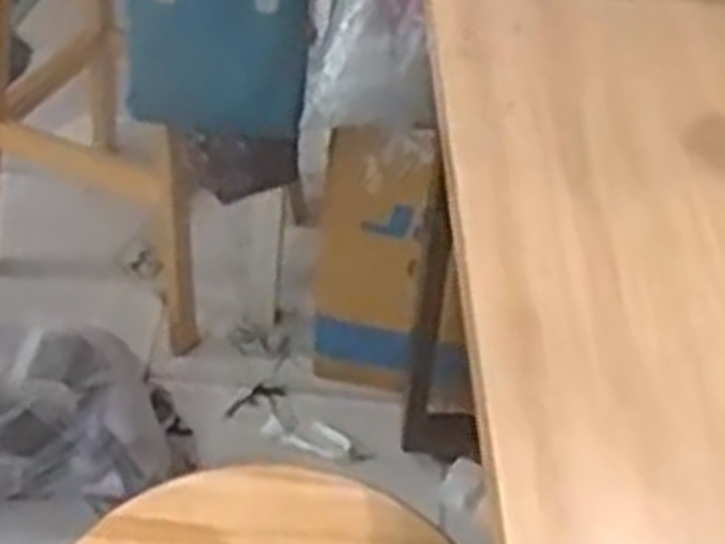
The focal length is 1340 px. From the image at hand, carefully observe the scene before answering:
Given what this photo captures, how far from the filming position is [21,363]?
1.59 m

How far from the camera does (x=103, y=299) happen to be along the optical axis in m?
1.94

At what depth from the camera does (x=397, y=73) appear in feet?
4.47

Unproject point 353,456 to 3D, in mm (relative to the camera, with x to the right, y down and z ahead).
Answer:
(-12, 238, 1723)

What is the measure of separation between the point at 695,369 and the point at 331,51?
679 mm

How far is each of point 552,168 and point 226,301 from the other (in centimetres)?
105.6

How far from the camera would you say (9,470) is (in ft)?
5.12

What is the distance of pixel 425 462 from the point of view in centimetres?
170.0

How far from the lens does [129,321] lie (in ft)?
6.38

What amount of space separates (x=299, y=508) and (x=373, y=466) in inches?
32.24

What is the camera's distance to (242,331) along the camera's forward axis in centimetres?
193.3

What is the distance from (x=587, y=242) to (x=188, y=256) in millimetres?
1086

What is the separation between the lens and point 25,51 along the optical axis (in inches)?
89.25

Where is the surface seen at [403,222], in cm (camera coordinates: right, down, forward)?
(4.9, -5.9, 161.8)

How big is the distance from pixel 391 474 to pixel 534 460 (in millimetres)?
1000

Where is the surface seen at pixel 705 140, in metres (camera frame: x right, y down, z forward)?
(0.249, -0.095, 0.976)

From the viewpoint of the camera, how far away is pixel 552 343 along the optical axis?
789mm
